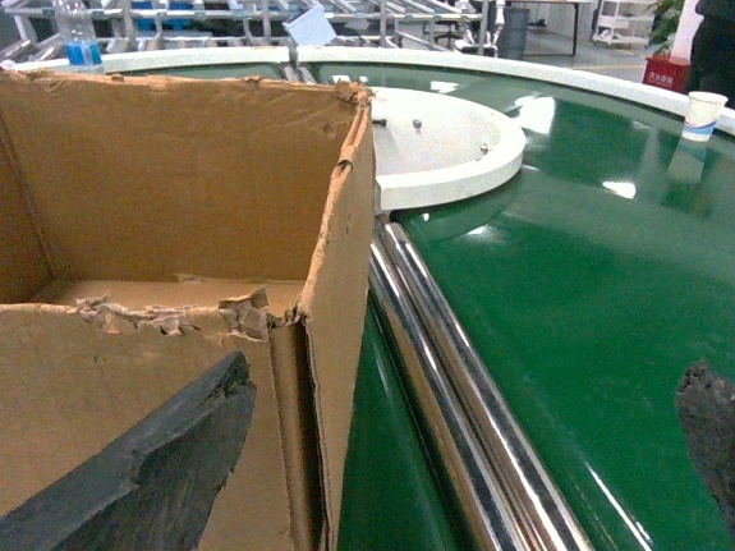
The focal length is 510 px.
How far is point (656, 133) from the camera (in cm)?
104.8
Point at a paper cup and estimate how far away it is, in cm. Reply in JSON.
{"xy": [699, 113], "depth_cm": 101.7}
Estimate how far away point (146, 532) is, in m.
0.071
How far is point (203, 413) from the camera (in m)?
0.082
